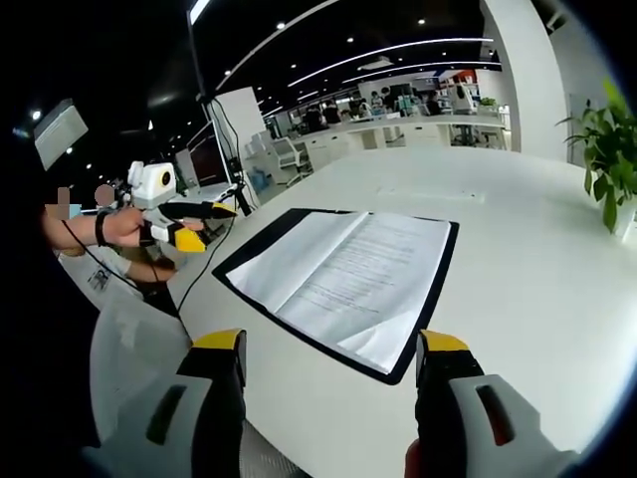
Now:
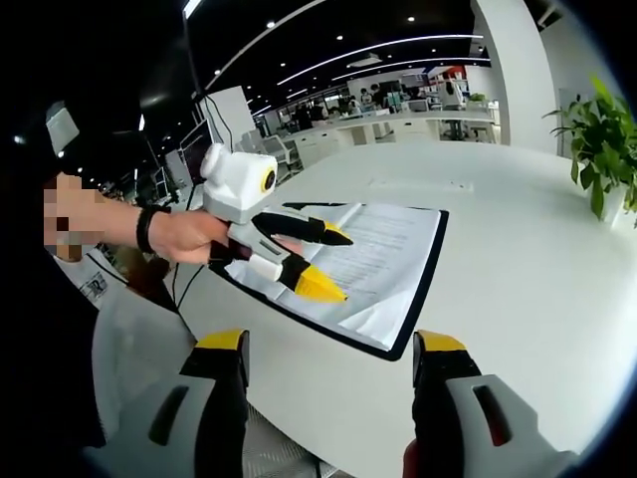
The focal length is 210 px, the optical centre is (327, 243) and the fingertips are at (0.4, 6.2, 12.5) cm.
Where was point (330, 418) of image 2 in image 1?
[325, 438]
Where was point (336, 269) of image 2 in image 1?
[339, 283]
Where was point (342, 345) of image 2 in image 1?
[342, 365]
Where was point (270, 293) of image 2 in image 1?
[270, 305]
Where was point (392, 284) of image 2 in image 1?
[397, 303]
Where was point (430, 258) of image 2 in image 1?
[438, 274]
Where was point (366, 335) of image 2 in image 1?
[366, 357]
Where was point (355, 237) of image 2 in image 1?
[360, 249]
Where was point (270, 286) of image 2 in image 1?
[271, 297]
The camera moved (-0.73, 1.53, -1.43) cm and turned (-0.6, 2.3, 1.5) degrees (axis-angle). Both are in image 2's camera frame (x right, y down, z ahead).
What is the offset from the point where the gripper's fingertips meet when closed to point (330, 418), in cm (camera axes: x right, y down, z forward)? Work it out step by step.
Same point in image 1: (325, 438)
Lens distortion: too large to triangulate
Depth by eye: about 15.7 cm
Right of the camera: about 0.4 cm
Down from the camera: about 17.7 cm
Offset = (right, down, depth) - fingertips = (0.4, 17.7, 15.7) - (0.4, 6.2, 12.5) = (0.0, 11.5, 3.2) cm
Between the fingers? no
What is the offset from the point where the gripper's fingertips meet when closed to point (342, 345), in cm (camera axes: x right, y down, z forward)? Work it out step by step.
Same point in image 1: (342, 365)
Lens distortion: too large to triangulate
Depth by eye: about 22.8 cm
Right of the camera: about 1.9 cm
Down from the camera: about 12.0 cm
Offset = (right, down, depth) - fingertips = (1.9, 12.0, 22.8) - (0.4, 6.2, 12.5) = (1.5, 5.8, 10.3) cm
Between the fingers? no
